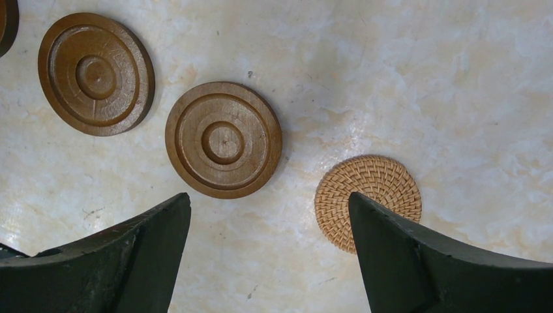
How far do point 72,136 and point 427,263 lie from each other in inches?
13.06

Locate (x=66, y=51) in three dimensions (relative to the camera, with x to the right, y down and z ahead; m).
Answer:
(-0.193, -0.098, 0.255)

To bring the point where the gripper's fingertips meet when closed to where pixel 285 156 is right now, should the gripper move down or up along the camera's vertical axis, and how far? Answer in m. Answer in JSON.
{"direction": "up", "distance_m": 0.023}

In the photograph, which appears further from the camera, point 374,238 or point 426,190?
point 426,190

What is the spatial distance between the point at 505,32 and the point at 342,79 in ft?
0.429

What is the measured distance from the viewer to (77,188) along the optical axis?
0.302m

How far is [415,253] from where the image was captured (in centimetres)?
8.0

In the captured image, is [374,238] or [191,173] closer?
[374,238]

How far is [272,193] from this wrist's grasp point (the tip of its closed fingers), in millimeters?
130

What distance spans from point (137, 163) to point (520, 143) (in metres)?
0.355

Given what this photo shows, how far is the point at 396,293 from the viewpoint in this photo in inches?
3.59

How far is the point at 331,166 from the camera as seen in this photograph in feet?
0.867

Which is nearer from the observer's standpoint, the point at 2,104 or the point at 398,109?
the point at 398,109

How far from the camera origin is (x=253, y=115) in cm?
24.9

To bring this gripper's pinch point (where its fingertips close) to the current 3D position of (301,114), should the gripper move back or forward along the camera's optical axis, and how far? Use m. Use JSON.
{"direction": "forward", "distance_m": 0.106}

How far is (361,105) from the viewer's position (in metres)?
0.247

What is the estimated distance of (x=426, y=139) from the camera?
9.77 inches

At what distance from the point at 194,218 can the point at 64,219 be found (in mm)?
155

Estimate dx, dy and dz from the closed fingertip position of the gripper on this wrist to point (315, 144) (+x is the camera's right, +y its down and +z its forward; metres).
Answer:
(0.039, -0.033, 0.112)

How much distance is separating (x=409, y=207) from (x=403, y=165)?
40mm

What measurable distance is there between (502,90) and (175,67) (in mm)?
283

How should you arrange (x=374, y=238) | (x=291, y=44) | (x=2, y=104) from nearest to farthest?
(x=374, y=238)
(x=291, y=44)
(x=2, y=104)

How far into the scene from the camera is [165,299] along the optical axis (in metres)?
0.112

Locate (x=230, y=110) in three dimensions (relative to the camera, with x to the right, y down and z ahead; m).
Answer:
(-0.041, -0.043, 0.251)

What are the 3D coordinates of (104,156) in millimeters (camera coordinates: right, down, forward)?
(-178, -2, 289)

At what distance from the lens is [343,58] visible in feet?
0.784

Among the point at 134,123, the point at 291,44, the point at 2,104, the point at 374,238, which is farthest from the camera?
the point at 2,104
